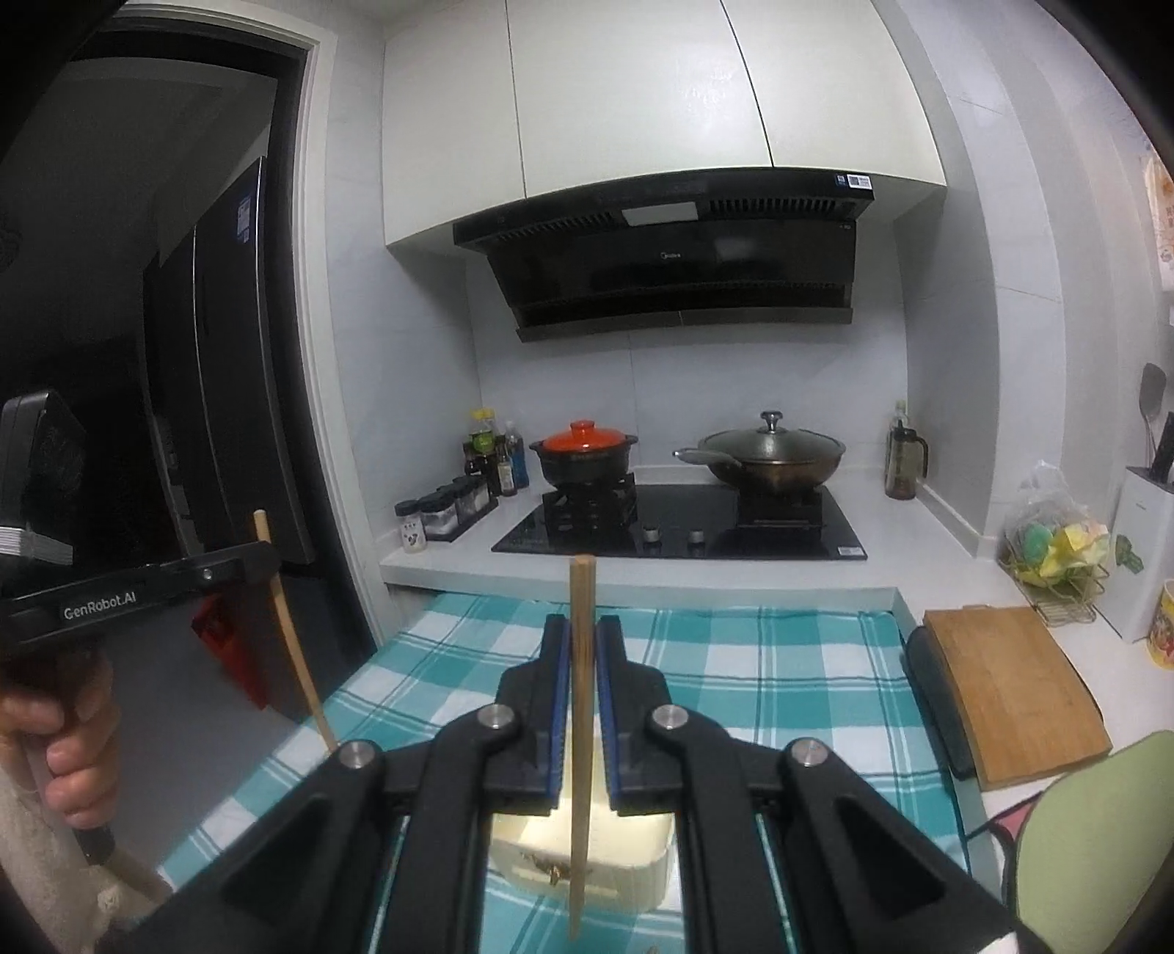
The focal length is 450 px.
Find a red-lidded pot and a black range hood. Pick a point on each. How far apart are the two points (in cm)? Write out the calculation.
Red-lidded pot: pixel (580, 455), depth ≈ 94.9 cm
Black range hood: pixel (711, 246), depth ≈ 85.3 cm
Offset in the image plane ≈ 55.3 cm
Depth offset = 94.9 − 85.3 = 9.6 cm
Straight-line distance = √(offset in the image plane² + depth offset²) = √(55.3² + 9.6²) = 56.1 cm
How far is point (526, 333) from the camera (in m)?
1.15
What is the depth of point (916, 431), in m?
0.92
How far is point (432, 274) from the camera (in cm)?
106.0
